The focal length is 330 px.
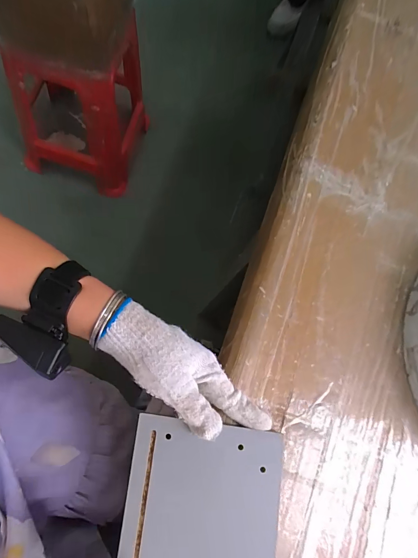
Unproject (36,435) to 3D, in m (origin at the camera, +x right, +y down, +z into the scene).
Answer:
(-0.178, 0.163, 0.290)

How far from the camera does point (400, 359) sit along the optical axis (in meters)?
0.346

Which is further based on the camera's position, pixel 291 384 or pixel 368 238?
pixel 368 238

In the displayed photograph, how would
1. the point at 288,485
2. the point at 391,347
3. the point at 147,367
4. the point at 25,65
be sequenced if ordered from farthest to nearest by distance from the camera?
the point at 25,65, the point at 391,347, the point at 288,485, the point at 147,367

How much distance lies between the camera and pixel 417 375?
334 mm

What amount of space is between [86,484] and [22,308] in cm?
19.1

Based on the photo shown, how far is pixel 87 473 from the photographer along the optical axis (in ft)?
0.957

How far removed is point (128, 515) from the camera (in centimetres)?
23.4

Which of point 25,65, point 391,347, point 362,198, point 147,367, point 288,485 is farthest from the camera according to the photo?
point 25,65

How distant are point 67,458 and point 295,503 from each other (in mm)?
222

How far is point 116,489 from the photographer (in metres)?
0.294

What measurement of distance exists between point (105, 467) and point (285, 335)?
0.226m

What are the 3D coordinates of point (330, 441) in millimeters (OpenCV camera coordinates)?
(109, 154, 303)

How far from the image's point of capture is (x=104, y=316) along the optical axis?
0.262 metres

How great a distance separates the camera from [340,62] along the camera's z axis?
0.446 m

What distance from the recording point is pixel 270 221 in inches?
14.86

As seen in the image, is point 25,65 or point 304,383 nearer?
point 304,383

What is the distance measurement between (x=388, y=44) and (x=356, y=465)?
1.562 feet

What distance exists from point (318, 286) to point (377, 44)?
30.8 centimetres

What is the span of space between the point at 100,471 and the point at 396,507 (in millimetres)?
279

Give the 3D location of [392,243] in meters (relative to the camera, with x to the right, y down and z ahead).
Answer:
(0.182, -0.028, 0.381)

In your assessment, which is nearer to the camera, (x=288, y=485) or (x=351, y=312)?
(x=288, y=485)

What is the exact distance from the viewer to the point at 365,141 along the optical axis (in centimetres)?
41.4
